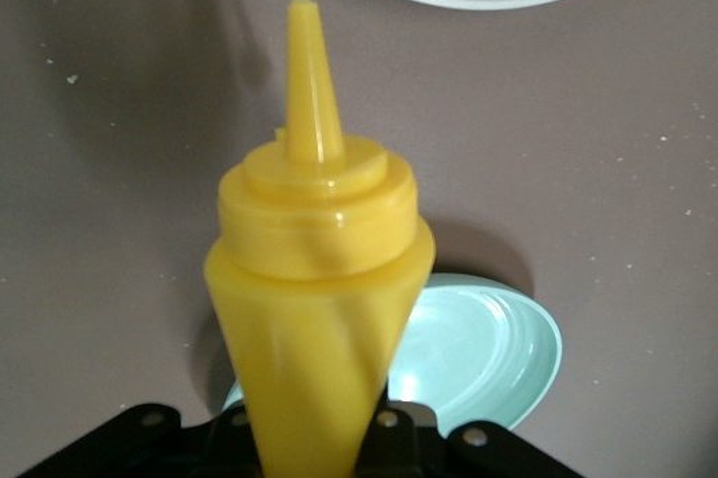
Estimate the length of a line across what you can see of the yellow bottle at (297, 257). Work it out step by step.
Physical size: about 3.6 cm
Opposite edges: (221, 232), (416, 297)
Size in the image = sqrt((416 - 221)^2 + (297 - 232)^2) = 206 px
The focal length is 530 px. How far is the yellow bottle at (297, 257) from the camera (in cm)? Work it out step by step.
Depth = focal length * physical size / size in the image = 530 * 3.6 / 206 = 9.3 cm
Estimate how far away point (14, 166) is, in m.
0.18
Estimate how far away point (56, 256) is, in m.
0.21
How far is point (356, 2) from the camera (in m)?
0.18
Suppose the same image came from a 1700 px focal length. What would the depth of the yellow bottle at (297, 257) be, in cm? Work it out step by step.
Depth = focal length * physical size / size in the image = 1700 * 3.6 / 206 = 29.7 cm
